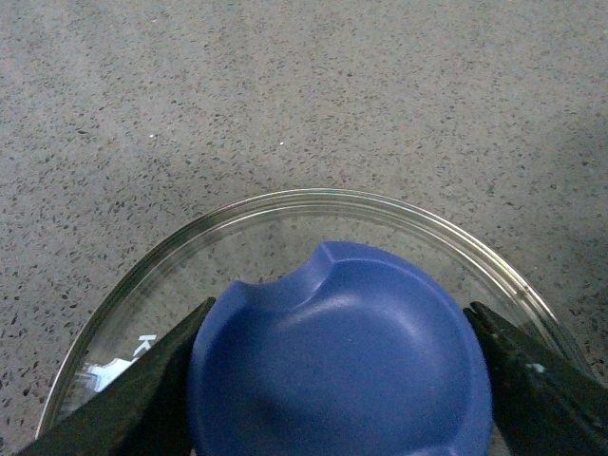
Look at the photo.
Question: For my depth test, please say which of the spot at pixel (469, 146) and the spot at pixel (539, 391) is the farther object.
Answer: The spot at pixel (469, 146).

Question: From this vantage point, how far off is the spot at pixel (362, 287), in centimetres?
Answer: 8.5 cm.

Question: I need the depth offset of the spot at pixel (47, 70) relative to the spot at pixel (18, 328), please. (Unit: centimetres)
Answer: 9.6 cm.

Question: what is distance between the spot at pixel (47, 70) and the spot at pixel (539, 391)
(Unit: centimetres)
Answer: 29.0 cm.

